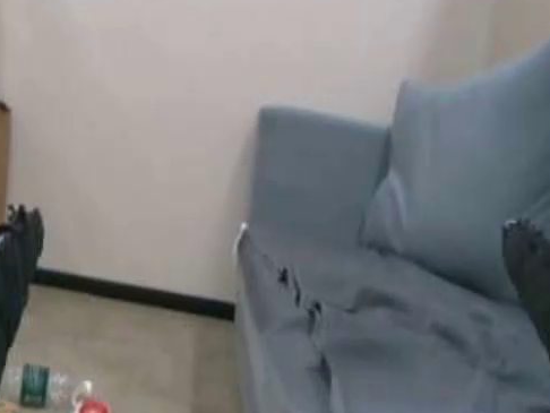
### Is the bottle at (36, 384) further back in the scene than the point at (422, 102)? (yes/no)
No

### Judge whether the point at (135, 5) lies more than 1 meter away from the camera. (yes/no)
Yes

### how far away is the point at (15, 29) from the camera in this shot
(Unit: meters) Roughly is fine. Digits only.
1.8

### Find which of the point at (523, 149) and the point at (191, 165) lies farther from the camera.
point at (191, 165)

